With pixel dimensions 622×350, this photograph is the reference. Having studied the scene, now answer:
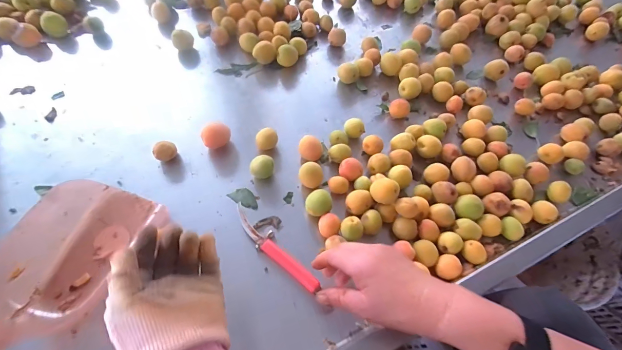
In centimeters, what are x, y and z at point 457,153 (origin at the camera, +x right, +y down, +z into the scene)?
(25.0, -3.7, 52.2)

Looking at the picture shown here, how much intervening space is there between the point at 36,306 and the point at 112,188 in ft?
0.560

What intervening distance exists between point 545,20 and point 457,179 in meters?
0.549

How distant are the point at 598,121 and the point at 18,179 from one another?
105.2 cm

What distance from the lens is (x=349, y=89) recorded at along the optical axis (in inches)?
24.87

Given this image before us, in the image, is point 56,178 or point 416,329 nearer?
point 416,329

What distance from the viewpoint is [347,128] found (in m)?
0.544

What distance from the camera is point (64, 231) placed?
431 mm

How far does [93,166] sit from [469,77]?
0.751 metres

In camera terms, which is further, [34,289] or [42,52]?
[42,52]

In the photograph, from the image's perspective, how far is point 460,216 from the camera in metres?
0.467

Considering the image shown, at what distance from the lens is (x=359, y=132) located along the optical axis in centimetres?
53.9

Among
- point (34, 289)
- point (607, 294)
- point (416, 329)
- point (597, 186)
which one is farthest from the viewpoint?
point (607, 294)

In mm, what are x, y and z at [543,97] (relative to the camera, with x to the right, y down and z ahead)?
(485, -162, 637)

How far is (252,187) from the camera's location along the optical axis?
50.4cm

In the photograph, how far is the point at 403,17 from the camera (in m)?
0.798

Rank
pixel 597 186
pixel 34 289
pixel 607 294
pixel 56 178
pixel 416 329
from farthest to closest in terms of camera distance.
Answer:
pixel 607 294, pixel 597 186, pixel 56 178, pixel 34 289, pixel 416 329

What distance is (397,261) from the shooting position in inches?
12.02

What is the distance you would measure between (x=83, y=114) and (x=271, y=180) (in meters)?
0.359

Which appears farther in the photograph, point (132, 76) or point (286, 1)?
point (286, 1)

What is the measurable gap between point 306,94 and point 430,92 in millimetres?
253

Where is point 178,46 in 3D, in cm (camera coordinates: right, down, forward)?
(-27.5, -26.7, 63.7)

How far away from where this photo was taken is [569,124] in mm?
592
